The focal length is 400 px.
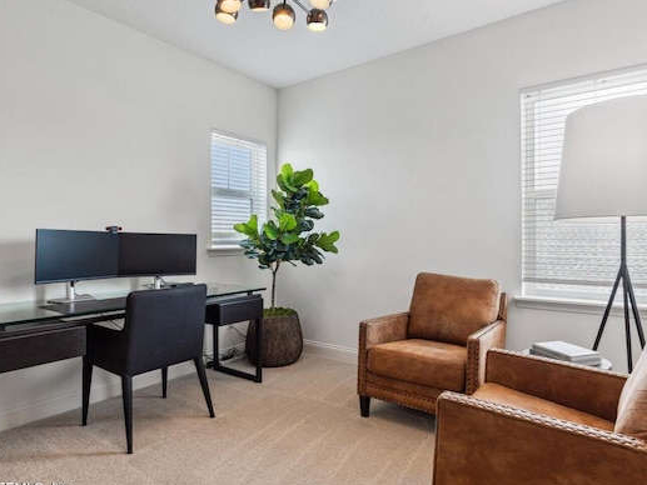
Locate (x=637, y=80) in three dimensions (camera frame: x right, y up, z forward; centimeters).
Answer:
(193, 100, 243)

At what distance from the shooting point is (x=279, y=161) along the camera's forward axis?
4.33 m

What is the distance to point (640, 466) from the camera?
982mm

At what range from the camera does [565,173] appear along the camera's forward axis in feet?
6.26

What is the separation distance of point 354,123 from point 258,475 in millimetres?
2919

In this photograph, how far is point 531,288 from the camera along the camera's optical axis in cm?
283

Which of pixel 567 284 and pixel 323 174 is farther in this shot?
pixel 323 174

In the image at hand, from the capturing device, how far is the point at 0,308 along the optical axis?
232cm

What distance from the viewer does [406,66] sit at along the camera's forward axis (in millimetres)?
3408

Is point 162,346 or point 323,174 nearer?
point 162,346

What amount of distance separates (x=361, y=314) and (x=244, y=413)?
1.41 metres

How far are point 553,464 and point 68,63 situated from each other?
3.38 m

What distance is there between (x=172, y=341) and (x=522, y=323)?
7.60ft

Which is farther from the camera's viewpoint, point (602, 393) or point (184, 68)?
point (184, 68)

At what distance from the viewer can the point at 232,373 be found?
336cm

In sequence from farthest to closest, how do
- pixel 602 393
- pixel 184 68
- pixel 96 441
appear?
pixel 184 68
pixel 96 441
pixel 602 393

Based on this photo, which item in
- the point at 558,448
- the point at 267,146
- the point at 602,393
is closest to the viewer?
the point at 558,448

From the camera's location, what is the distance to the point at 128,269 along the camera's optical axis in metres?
2.89

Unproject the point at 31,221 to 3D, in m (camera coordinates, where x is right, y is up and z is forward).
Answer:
(-1.82, 0.13, 2.59)

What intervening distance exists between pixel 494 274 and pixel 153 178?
8.93ft

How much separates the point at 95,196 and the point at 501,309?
115 inches

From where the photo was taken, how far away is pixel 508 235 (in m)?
2.88

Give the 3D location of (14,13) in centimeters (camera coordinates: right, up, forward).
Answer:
(-186, 138, 251)
